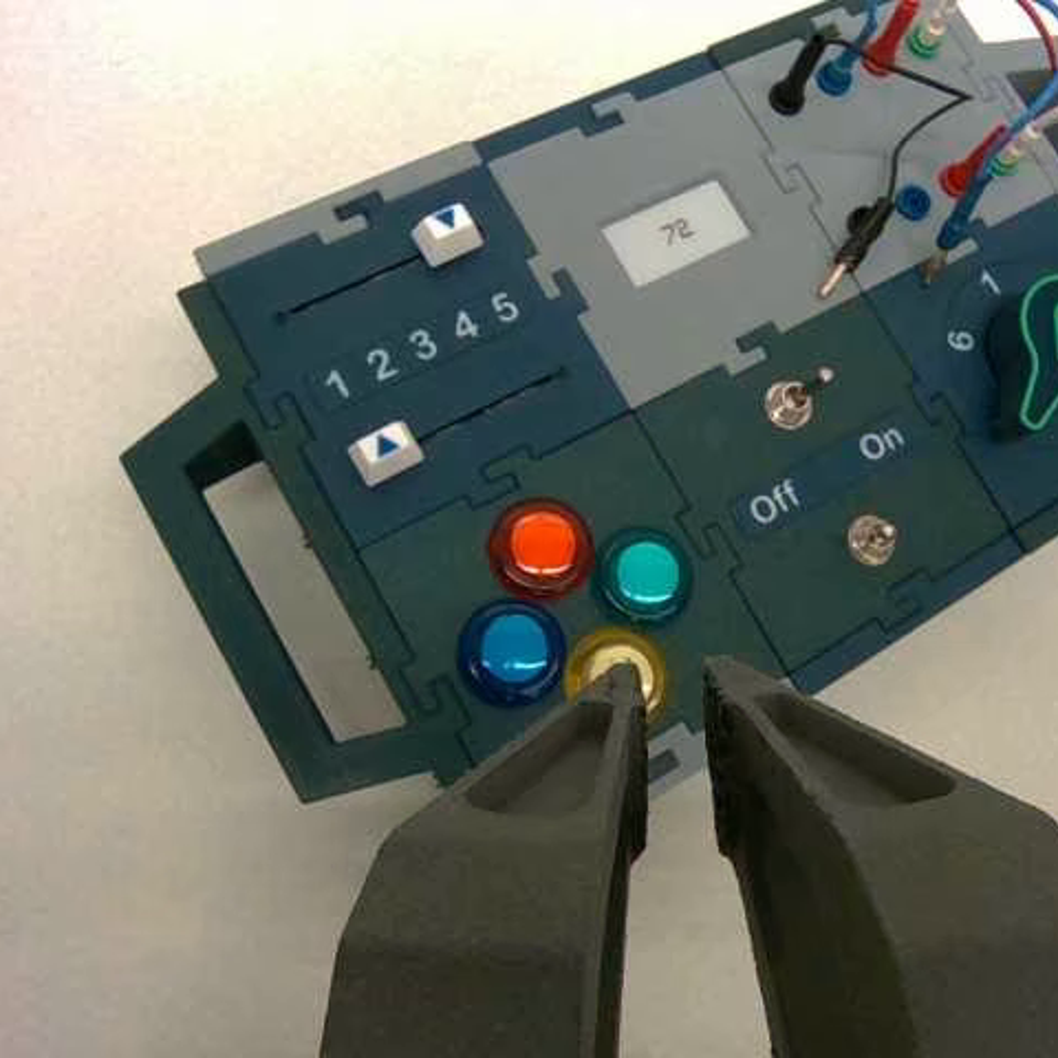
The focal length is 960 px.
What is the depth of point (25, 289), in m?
0.370
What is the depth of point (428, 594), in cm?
28.8
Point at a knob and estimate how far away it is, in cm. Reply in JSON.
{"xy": [1052, 347], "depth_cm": 32.7}
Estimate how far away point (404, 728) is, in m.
0.280
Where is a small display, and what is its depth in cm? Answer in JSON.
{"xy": [677, 236], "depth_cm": 33.2}
